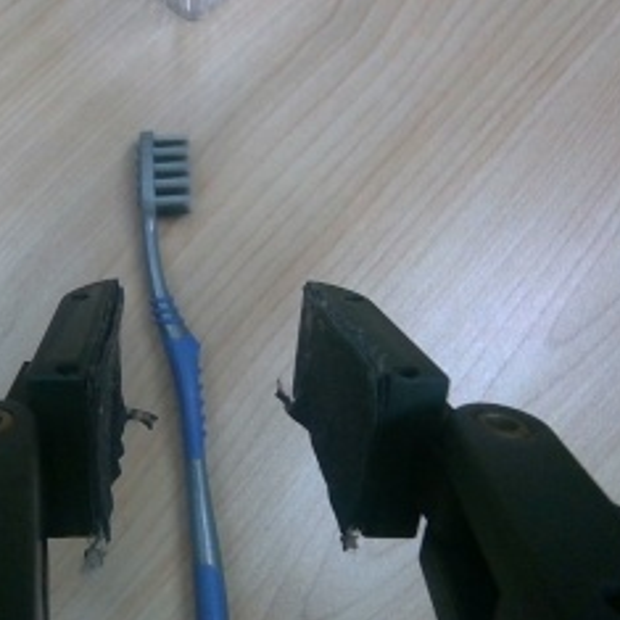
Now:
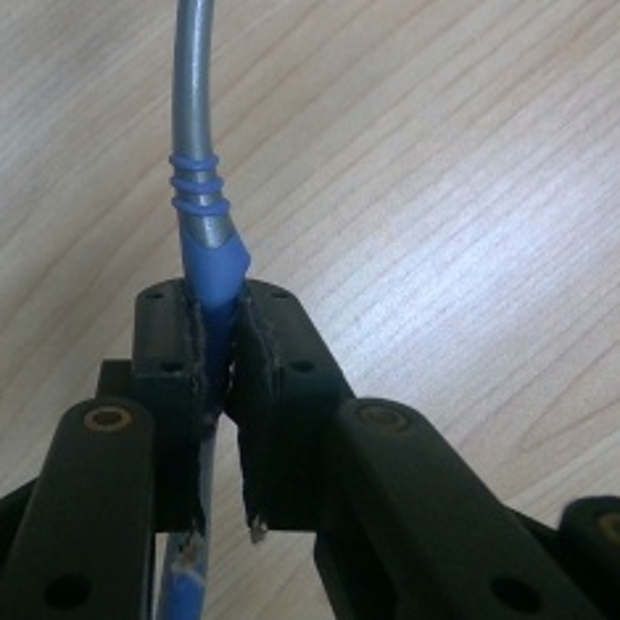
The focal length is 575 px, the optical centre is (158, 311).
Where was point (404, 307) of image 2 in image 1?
hidden
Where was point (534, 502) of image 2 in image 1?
hidden
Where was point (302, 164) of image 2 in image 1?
[222, 255]
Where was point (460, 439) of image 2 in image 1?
hidden
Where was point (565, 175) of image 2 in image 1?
[434, 233]
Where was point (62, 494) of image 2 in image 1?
on the gripper
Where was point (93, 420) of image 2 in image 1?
on the gripper
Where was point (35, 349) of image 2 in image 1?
hidden
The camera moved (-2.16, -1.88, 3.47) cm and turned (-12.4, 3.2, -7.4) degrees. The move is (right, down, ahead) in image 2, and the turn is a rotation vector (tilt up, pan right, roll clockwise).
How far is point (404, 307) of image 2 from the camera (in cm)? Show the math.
Match in image 1: hidden, so can't triangulate
Depth ≈ 15.1 cm
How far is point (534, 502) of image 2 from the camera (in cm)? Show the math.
Match in image 1: hidden, so can't triangulate
Depth ≈ 15.6 cm
